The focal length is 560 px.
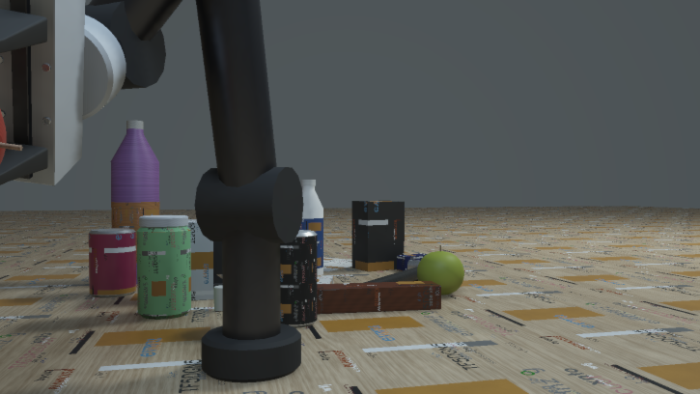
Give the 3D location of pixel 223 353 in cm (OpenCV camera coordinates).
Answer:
(-11.6, 14.4, 50.9)

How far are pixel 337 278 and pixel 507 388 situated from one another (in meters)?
0.65

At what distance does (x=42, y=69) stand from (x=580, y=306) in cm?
77.8

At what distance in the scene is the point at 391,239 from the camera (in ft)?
4.07

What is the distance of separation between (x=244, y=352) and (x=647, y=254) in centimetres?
138.6

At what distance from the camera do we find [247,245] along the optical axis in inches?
20.68

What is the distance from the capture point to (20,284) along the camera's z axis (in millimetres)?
1050

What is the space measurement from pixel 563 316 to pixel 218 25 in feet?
1.96

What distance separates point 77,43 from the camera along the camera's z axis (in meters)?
0.38

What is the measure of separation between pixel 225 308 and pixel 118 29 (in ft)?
0.88

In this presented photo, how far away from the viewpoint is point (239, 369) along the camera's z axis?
1.660ft

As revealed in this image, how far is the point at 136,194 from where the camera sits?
3.433 ft

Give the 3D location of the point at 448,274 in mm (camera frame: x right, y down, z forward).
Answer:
(160, 127, 909)

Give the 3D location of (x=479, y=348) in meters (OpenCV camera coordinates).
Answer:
(0.144, 0.169, 0.624)

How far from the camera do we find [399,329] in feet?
2.32

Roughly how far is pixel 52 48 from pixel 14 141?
2.54 inches

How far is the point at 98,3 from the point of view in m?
0.48

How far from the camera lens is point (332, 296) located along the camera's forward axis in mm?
798
